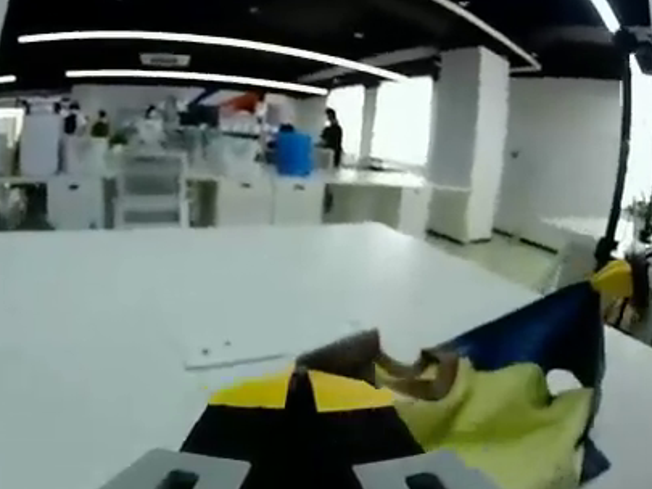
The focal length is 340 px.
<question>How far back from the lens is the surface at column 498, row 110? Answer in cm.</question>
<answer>372.1 cm.</answer>
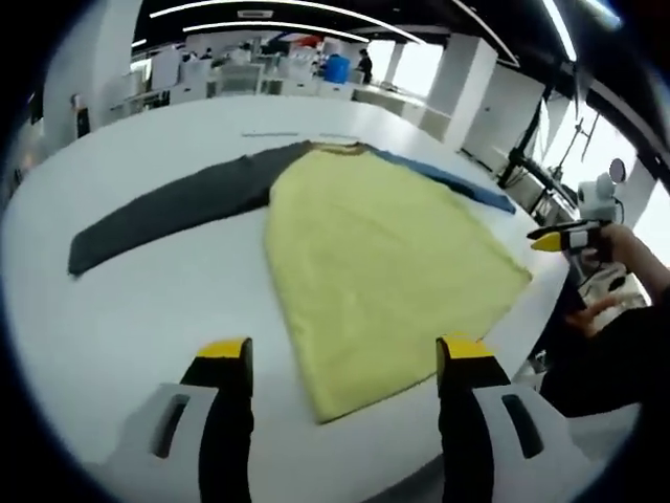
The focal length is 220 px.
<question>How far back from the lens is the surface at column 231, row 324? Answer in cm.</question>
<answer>15.3 cm.</answer>
